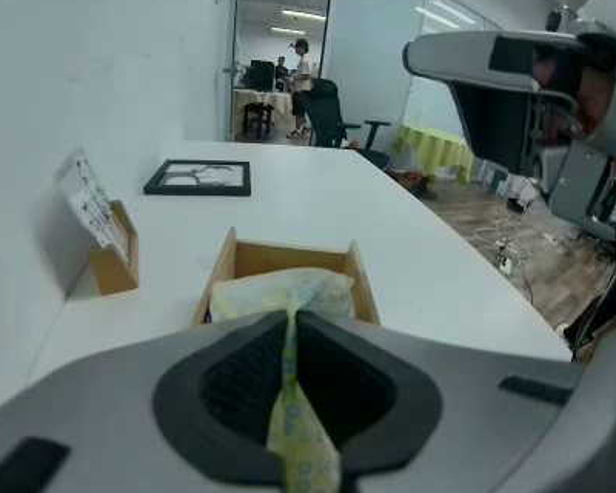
**When you look at this picture and think about how far things are from the camera, which would you say is nearer, the spot at pixel (279, 108) or the spot at pixel (108, 117)?**
The spot at pixel (108, 117).

**Compute the norm of the vector from the spot at pixel (200, 110) to the spot at pixel (268, 217). Roughly is fine.**
82 centimetres.

**What's the depth to the white worktop at (441, 256)? Roughly is fine.**
36 centimetres.

**In this image, is the small card holder over 39 centimetres away from the camera?**
No.

